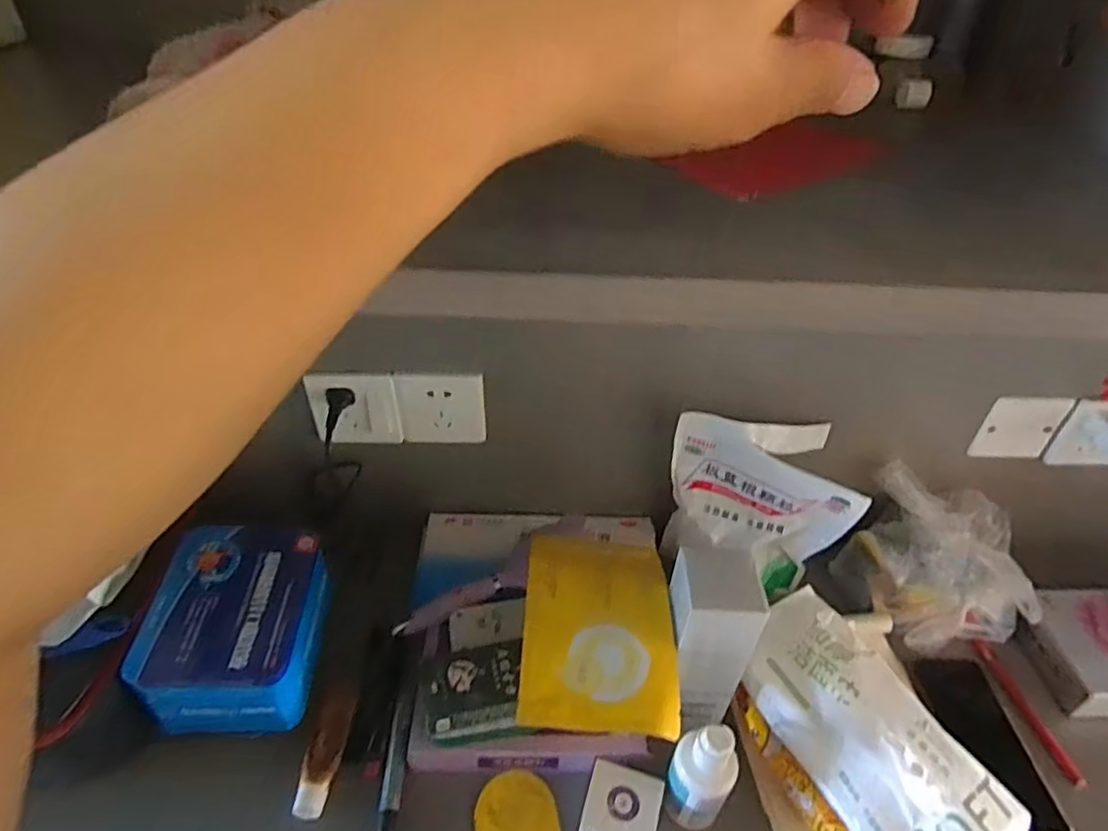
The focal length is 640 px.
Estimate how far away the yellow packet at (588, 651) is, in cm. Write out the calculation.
Endpoints: (595, 539), (595, 732)
Physical size ≈ 16.1 cm
Size in pixels = 732 - 539 = 193 px
Depth = focal length × physical size / size in pixels = 640 × 16.1 / 193 = 53.4 cm
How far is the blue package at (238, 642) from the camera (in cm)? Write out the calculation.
Endpoints: (133, 640), (321, 640)
Physical size ≈ 16.5 cm
Size in pixels = 321 - 133 = 188 px
Depth = focal length × physical size / size in pixels = 640 × 16.5 / 188 = 56.2 cm
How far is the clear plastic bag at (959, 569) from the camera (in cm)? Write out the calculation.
Endpoints: (899, 460), (964, 639)
Physical size ≈ 20.9 cm
Size in pixels = √((964 - 899)² + (639 - 460)²) = 190 px
Depth = focal length × physical size / size in pixels = 640 × 20.9 / 190 = 70.4 cm
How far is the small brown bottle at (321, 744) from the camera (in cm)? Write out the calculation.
Endpoints: (348, 682), (301, 820)
Physical size ≈ 13.4 cm
Size in pixels = √((348 - 301)² + (820 - 682)²) = 146 px
Depth = focal length × physical size / size in pixels = 640 × 13.4 / 146 = 58.7 cm
